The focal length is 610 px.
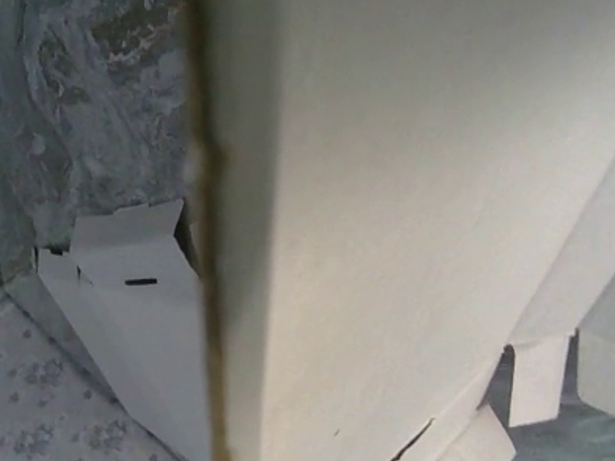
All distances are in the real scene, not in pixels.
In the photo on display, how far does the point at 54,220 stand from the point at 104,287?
0.110 meters

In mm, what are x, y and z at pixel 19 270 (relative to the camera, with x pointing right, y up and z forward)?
(-321, -44, 653)

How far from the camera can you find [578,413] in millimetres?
281

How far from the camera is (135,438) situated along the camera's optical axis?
71.3cm

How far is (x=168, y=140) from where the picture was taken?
0.355 m

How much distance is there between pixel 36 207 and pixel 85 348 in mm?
205

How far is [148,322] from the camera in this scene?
0.445m

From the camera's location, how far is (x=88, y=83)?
1.222 feet

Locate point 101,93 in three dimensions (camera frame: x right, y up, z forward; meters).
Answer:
(-0.126, 0.084, 0.369)

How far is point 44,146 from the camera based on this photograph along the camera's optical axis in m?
0.455

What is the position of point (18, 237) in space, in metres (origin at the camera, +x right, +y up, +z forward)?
(-0.295, -0.006, 0.598)

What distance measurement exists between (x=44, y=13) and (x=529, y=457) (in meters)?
0.368

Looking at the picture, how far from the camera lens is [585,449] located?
29.0cm

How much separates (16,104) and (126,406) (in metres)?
0.342

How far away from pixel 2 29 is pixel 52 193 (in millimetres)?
139

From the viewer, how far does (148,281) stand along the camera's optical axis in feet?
1.343

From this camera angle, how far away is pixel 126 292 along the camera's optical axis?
435 mm

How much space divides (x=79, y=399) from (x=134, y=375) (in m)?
0.235
